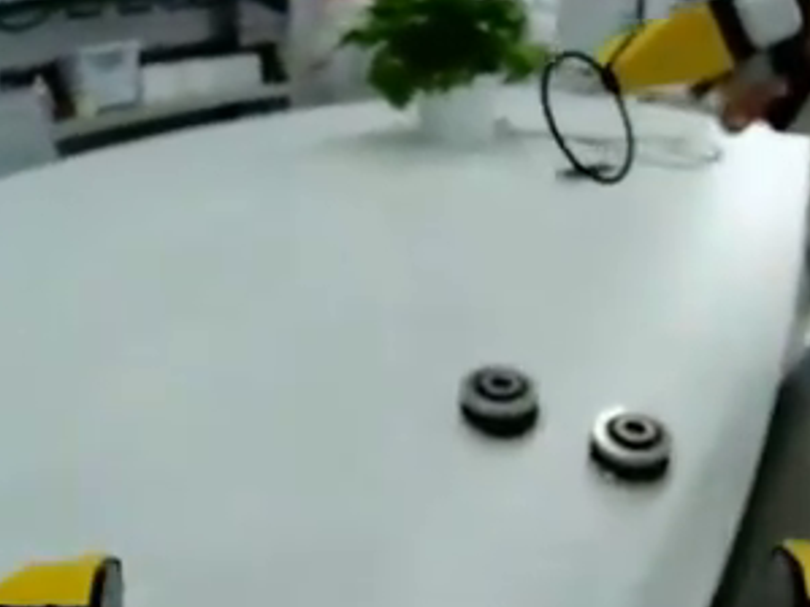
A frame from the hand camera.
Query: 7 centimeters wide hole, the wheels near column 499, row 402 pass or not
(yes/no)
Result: yes
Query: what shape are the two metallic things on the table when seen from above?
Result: they're round, with ring patterns on top.
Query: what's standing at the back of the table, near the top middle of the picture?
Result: it's a leafy green plant in a white pot.
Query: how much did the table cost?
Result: can't tell from the photo.
